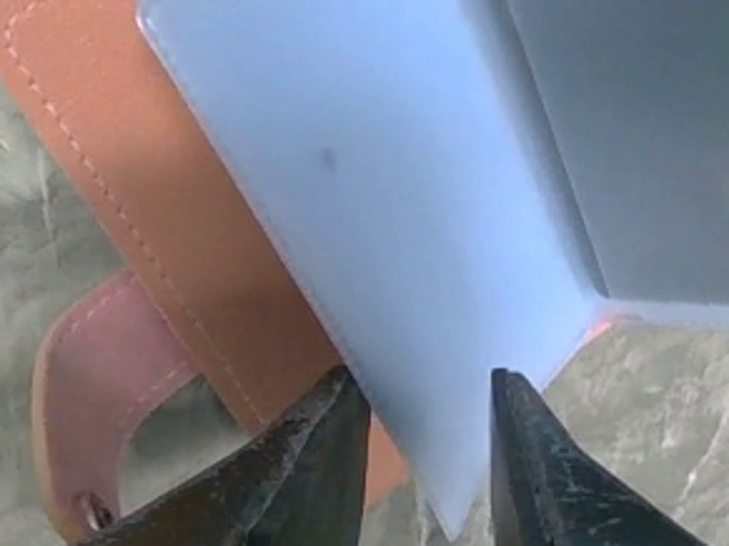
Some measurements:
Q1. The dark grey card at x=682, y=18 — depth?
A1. 5 inches

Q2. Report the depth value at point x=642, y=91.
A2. 6 inches

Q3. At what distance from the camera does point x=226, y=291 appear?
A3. 6 inches

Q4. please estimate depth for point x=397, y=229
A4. 6 inches

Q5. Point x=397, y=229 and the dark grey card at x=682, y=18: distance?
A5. 2 inches

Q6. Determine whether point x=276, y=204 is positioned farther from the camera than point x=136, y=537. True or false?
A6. true

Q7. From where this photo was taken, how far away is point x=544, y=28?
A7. 6 inches

